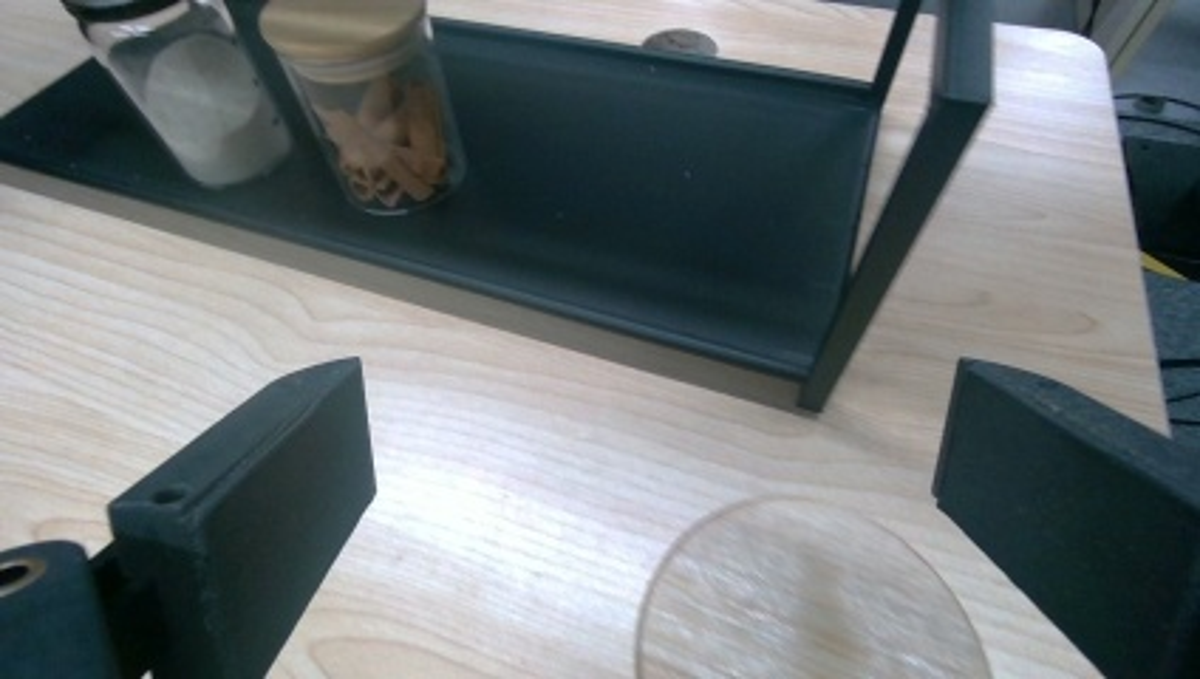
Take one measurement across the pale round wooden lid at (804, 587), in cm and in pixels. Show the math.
Physical span ≈ 5.9 cm
Opposite edges: (649, 587), (946, 587)
Span in the image = 946 - 649 = 297 px
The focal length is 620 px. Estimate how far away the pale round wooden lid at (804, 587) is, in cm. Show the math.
Distance from the camera = focal length × physical span / span in the image = 620 × 5.9 / 297 = 12.3 cm
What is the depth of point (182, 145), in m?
0.29
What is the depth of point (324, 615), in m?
0.20
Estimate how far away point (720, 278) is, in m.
0.27
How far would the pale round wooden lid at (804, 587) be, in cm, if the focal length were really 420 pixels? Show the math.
Distance from the camera = focal length × physical span / span in the image = 420 × 5.9 / 297 = 8.3 cm
